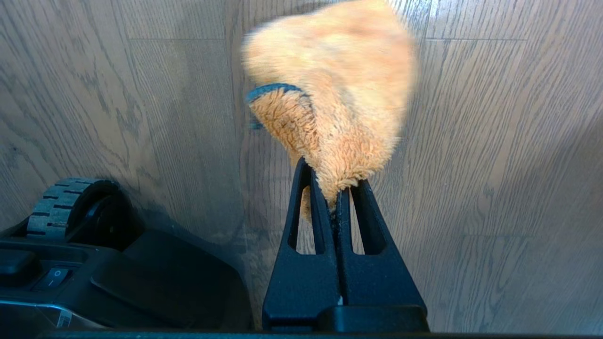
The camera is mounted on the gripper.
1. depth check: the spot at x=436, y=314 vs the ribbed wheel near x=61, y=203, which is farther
The spot at x=436, y=314
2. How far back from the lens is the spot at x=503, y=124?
~41.3 centimeters
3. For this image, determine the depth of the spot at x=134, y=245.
~44.5 centimeters
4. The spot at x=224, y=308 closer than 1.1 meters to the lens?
Yes
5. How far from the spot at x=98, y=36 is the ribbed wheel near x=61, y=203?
~22.1 centimeters
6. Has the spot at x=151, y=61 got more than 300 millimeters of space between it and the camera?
Yes
